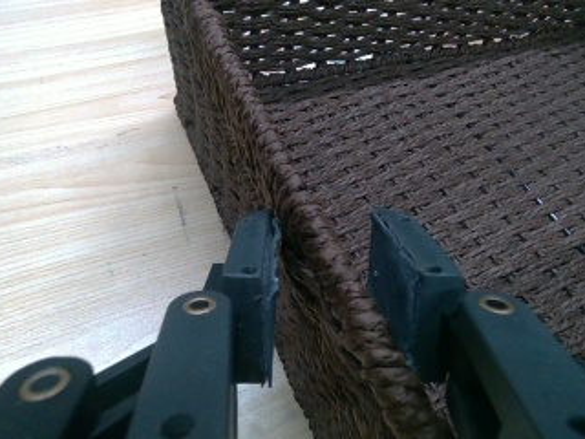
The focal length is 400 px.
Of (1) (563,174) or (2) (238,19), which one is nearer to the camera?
(2) (238,19)

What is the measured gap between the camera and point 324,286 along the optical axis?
87 millimetres

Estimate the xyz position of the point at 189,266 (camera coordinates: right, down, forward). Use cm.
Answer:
(-5.5, 2.5, 21.1)

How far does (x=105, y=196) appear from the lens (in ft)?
0.75

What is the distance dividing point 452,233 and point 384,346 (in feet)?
0.52

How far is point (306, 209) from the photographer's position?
9.3 centimetres

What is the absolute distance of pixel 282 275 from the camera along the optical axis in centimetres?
12.6

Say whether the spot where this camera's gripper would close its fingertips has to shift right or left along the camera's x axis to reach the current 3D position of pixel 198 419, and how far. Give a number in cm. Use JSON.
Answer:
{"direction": "left", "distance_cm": 1.8}

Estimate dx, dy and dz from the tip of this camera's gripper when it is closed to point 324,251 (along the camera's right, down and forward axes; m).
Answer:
(0.001, 0.000, -0.026)

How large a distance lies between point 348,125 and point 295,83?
0.05 metres

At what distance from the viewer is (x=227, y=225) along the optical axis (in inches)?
8.53

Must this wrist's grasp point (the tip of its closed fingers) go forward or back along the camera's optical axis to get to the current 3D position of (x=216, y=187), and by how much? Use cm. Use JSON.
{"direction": "forward", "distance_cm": 9.9}

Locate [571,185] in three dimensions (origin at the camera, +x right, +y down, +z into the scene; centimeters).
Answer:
(17.0, -2.1, 24.5)

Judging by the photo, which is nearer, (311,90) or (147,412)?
(147,412)

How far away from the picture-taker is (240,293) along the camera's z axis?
2.92 inches

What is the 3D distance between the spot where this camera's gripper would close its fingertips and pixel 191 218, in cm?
13.0

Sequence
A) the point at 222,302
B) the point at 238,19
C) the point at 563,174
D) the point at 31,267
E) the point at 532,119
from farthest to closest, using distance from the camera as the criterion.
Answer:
the point at 532,119, the point at 563,174, the point at 238,19, the point at 31,267, the point at 222,302

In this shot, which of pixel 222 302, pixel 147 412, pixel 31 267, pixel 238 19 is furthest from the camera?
pixel 238 19

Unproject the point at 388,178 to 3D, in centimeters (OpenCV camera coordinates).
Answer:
(5.6, -2.4, 23.4)

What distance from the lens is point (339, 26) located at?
25.6cm

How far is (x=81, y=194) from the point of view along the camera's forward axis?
0.23m

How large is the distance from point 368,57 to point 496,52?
11.3 centimetres

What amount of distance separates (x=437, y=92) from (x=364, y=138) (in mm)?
76

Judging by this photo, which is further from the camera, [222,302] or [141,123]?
[141,123]

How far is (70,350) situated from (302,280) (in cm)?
14.2

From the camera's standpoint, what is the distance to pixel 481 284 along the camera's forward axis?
0.20 metres

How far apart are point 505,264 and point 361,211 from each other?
0.08m
